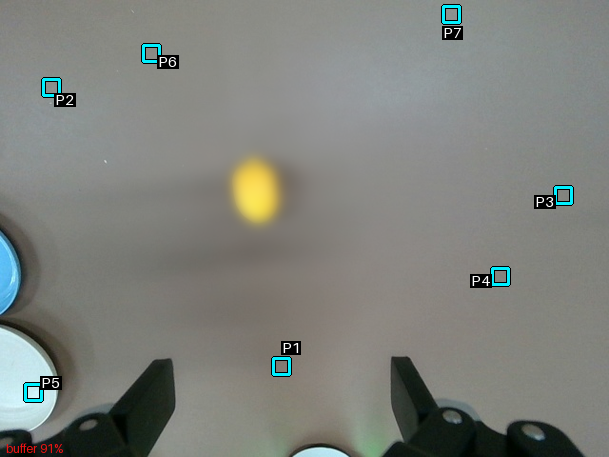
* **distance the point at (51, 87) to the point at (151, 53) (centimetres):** 15.5
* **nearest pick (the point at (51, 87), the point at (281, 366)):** point at (51, 87)
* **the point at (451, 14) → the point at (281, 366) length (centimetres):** 59.3
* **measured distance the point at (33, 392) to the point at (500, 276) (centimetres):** 82.0
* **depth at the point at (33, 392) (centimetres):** 64.5
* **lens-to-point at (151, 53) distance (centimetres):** 50.8
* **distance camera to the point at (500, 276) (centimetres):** 57.9
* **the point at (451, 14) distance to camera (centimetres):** 48.3
